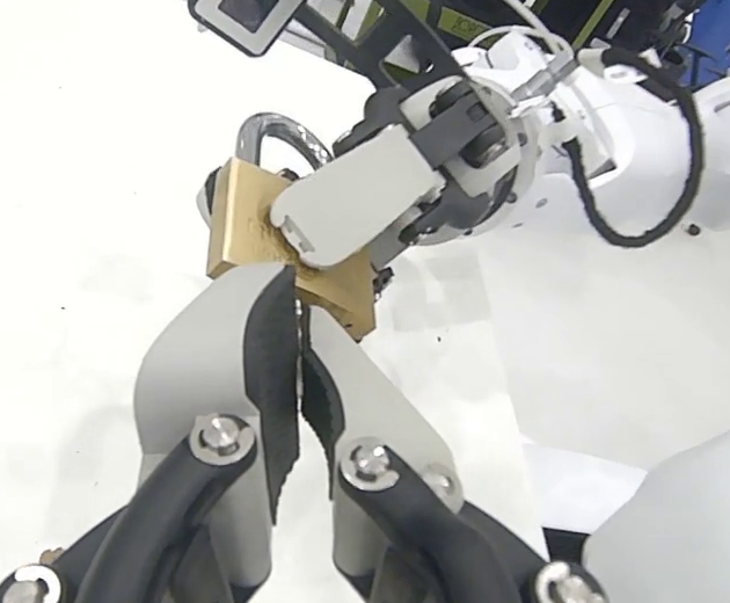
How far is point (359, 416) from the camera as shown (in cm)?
9.9

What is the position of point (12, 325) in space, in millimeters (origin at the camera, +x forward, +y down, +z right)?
(254, 11, -172)

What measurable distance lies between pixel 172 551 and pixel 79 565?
0.048 ft

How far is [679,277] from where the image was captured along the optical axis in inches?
96.65

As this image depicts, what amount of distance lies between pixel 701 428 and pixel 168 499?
2.01 m

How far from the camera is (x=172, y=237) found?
1.121 feet

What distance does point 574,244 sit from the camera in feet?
7.34

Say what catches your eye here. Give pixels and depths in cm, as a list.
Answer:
- brass padlock (245, 217): 12.5 cm

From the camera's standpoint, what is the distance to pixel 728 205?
487 mm

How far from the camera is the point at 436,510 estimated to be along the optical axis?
0.08m

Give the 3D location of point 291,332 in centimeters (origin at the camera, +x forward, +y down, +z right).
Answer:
(11.8, 0.7, -1.6)

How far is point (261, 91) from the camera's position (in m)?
0.52

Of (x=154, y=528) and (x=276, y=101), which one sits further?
(x=276, y=101)

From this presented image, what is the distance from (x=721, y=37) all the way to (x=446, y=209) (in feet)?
17.72

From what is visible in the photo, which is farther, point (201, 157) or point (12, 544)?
point (201, 157)

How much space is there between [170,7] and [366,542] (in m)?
0.61

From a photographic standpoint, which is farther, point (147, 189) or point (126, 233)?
point (147, 189)

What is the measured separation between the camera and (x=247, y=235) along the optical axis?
0.12 metres
